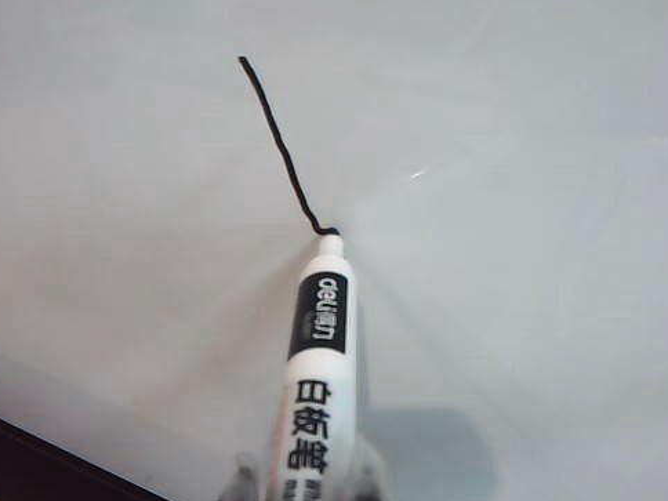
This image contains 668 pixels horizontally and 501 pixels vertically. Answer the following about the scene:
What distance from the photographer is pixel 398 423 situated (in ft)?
0.709

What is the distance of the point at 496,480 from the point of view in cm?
20.4

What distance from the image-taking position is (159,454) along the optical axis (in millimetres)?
284

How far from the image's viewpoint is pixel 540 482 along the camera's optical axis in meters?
0.197

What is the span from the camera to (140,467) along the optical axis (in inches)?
11.67

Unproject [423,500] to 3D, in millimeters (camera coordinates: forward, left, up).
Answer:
(223, -32, -88)

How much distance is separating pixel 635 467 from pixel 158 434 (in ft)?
0.627

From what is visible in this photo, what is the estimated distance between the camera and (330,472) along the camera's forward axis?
104mm

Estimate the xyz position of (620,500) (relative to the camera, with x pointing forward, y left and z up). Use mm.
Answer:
(186, -86, -75)

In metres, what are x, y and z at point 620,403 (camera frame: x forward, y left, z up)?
(0.179, -0.083, -0.044)

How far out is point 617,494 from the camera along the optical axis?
18.6cm

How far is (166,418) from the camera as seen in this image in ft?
0.890

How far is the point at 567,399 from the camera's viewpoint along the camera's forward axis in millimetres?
186

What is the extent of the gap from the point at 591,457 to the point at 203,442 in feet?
0.511
